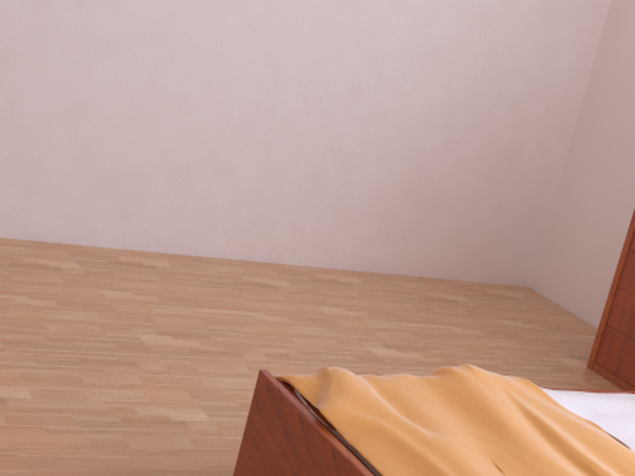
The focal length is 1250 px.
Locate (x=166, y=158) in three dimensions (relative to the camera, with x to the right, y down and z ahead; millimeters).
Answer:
(-543, -285, 4493)

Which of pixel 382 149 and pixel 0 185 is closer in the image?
pixel 0 185

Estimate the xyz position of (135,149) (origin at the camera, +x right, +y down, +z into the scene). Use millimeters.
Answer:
(-645, -316, 4426)

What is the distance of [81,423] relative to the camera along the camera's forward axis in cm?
305

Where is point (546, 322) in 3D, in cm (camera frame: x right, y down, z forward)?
(91, 33, 499)

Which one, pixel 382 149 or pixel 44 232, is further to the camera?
pixel 382 149

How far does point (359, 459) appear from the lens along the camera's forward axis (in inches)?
100

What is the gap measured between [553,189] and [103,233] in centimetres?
199

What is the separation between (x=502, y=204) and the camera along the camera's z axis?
5265 millimetres

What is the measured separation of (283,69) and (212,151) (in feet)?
1.31

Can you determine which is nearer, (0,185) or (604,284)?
(0,185)

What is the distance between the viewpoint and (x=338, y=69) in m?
4.69

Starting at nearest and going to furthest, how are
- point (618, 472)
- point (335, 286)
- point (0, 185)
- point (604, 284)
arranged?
point (618, 472), point (0, 185), point (335, 286), point (604, 284)

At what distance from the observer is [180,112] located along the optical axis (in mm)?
4459

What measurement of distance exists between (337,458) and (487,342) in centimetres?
208

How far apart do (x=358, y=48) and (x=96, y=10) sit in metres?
1.03

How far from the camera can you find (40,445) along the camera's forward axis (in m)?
2.89

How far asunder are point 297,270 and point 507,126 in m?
1.08

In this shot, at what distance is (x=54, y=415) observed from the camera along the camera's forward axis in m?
3.06

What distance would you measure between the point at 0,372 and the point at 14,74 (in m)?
1.29

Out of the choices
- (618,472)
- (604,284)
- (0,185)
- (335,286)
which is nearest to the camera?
(618,472)

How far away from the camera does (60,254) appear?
14.1 ft

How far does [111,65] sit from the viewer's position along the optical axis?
169 inches
